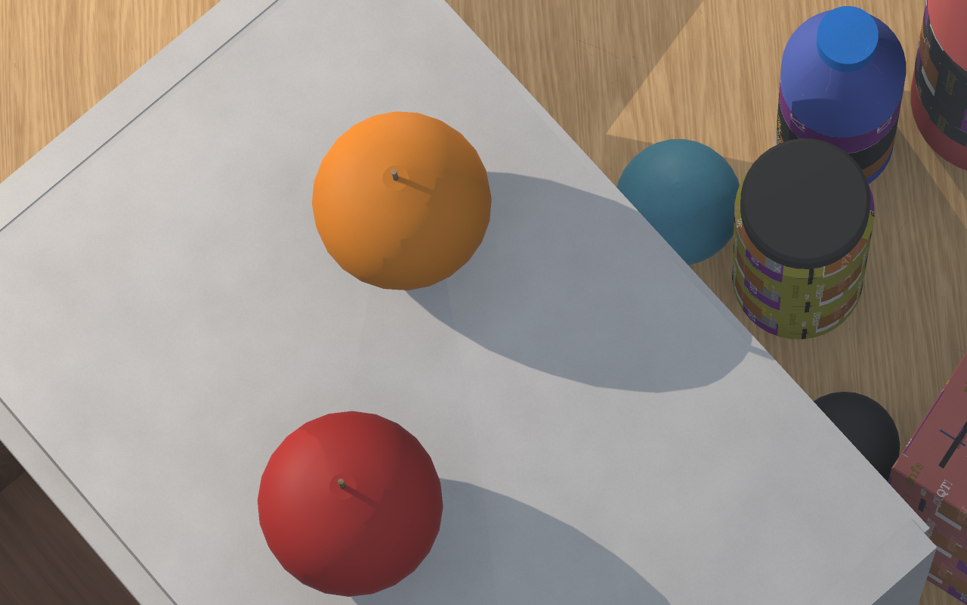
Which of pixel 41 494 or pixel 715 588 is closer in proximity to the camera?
pixel 715 588

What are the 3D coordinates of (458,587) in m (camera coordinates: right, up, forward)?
(-0.011, -0.126, 1.686)

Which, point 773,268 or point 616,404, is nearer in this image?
point 616,404

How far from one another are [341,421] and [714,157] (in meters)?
0.403

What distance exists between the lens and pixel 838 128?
6.275 ft

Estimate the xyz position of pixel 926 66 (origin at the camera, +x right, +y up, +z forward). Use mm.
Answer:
(226, 120, 1940)

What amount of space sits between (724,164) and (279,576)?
41.1cm

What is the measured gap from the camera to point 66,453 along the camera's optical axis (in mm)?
1710

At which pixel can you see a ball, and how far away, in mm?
[684, 196], 1963 mm

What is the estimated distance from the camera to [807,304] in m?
1.931

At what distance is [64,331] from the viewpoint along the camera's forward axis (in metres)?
1.725

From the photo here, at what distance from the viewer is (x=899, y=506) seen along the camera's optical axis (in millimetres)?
1684

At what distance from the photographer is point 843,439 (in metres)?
1.693

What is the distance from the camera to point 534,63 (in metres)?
2.055

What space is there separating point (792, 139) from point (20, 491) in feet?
1.451

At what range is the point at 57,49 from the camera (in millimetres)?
2072

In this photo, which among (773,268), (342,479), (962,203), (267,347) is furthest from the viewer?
(962,203)

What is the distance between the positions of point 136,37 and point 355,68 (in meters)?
0.350
